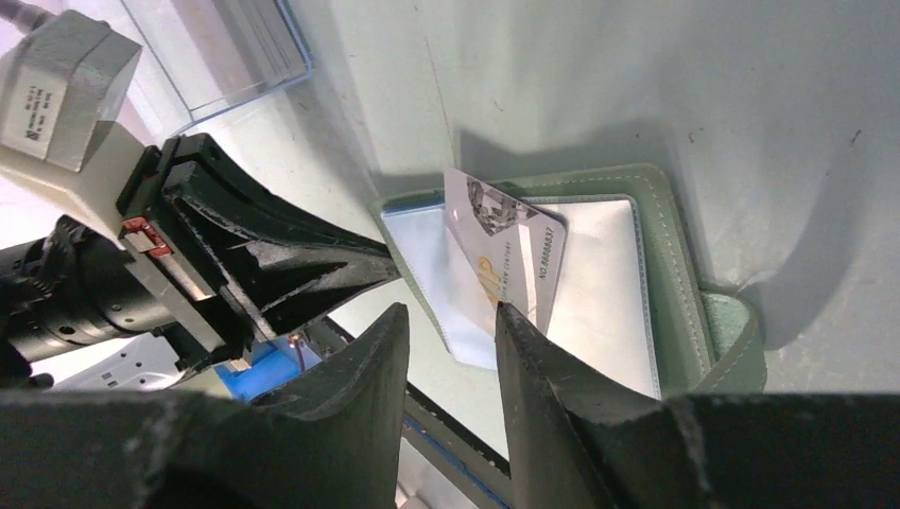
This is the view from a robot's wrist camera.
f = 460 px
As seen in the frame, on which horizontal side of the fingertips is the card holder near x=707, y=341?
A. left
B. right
B
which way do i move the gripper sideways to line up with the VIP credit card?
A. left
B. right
B
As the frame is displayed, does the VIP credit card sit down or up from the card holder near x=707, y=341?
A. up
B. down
A
